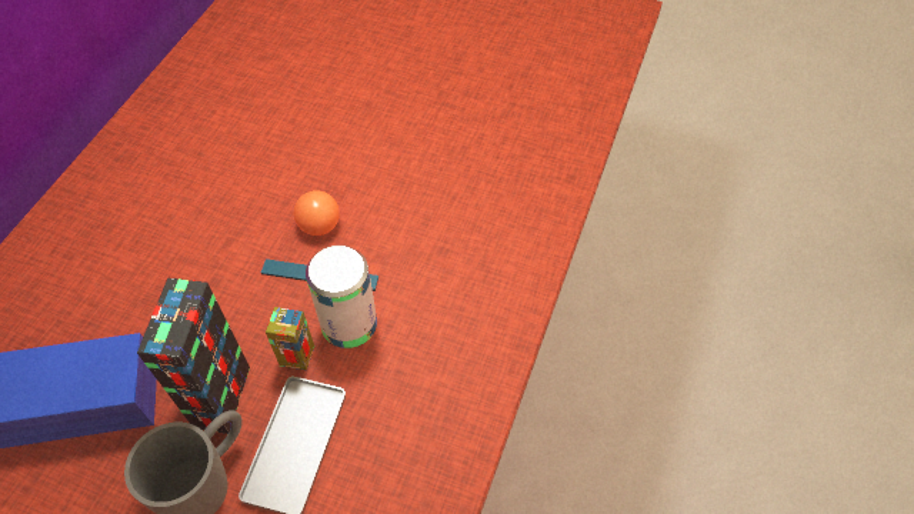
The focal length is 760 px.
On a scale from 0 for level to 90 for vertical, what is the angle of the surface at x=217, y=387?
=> 90 degrees.
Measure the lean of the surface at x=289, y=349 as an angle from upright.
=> 0 degrees.
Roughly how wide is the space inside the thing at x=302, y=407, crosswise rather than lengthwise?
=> 0.065m.
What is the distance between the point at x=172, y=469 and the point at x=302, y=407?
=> 0.145m.
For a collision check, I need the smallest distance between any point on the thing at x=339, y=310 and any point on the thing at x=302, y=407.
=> 0.050m.
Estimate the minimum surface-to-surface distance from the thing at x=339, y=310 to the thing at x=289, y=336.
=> 0.015m.
